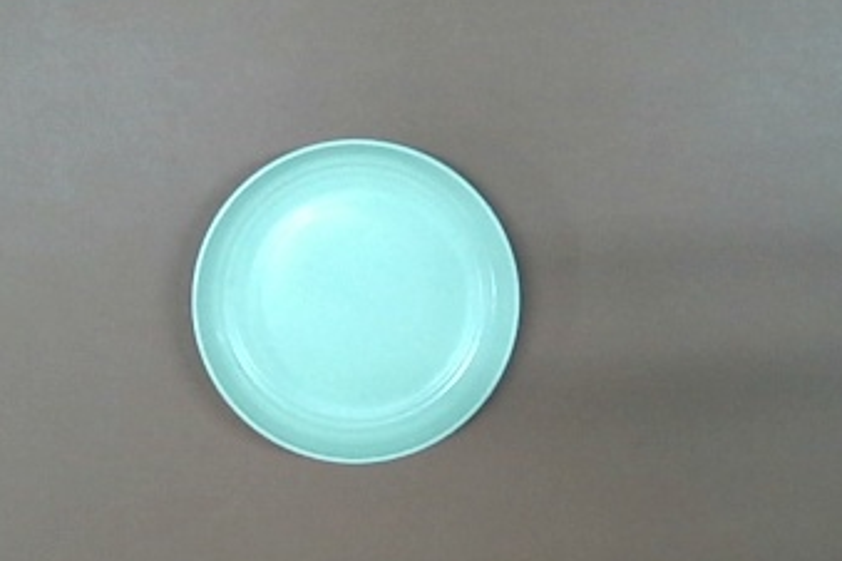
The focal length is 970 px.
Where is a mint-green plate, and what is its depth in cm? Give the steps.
Location: (358, 286)
Endpoints: (192, 301), (517, 301)
Span in pixels = 517 - 192 = 325 px
Actual span: about 19.9 cm
Distance from the camera = focal length * actual span / span in pixels = 970 * 19.9 / 325 = 59.4 cm
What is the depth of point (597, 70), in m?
0.592
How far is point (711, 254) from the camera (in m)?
0.606
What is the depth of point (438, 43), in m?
0.591
